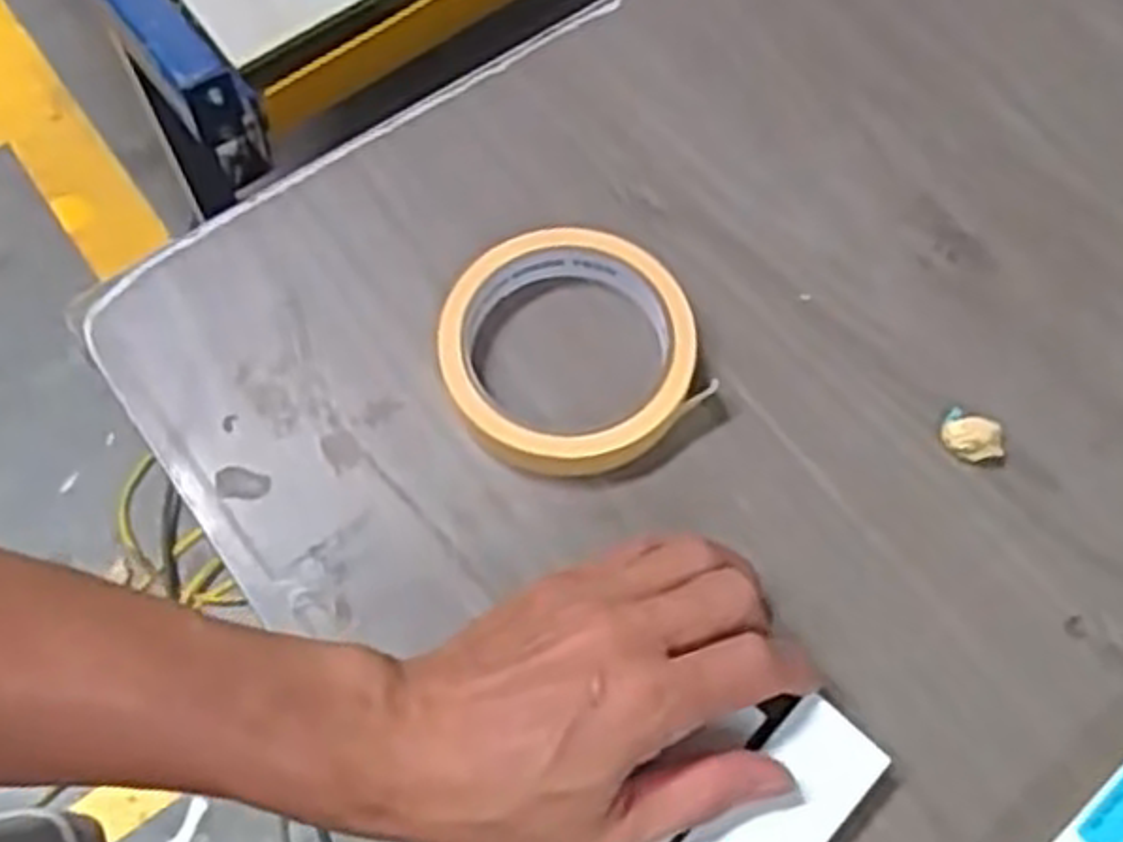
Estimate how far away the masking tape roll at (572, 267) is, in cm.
47.9
